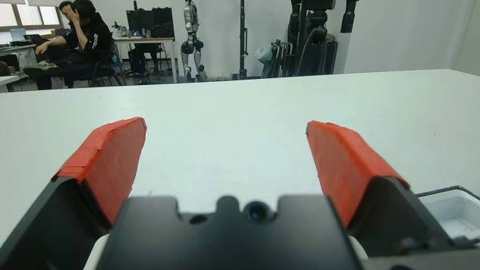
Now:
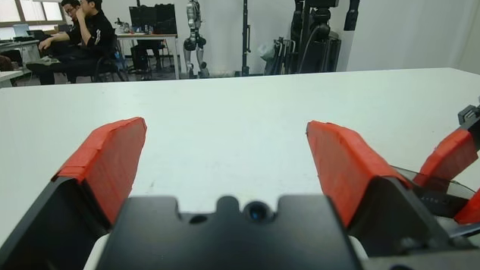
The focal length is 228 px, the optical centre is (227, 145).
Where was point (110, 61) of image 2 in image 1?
[107, 65]
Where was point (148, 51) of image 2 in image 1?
[145, 54]
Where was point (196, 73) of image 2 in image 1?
[193, 76]
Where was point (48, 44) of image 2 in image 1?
[44, 48]
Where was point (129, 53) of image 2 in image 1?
[126, 57]
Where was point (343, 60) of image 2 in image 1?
[340, 62]
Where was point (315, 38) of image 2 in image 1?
[312, 40]
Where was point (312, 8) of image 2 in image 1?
[308, 11]
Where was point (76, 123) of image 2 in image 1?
[73, 128]
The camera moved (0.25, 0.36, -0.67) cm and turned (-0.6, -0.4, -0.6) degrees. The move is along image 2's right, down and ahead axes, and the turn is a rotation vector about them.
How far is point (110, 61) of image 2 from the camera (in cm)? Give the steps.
Match in image 1: (107, 65)
Lens distortion: small
Corrected for the turn = (107, 65) rotated by (0.6, 0.4, 0.6) degrees = (109, 61)
Disparity in x = 109 - 110 = -1 px, too small to triangulate
Estimated depth ≈ 252.7 cm
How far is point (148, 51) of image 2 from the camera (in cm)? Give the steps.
Match in image 1: (145, 54)
Lens distortion: small
Corrected for the turn = (145, 54) rotated by (0.6, 0.4, 0.6) degrees = (147, 51)
Disparity in x = 147 - 148 = -1 px, too small to triangulate
Estimated depth ≈ 332.4 cm
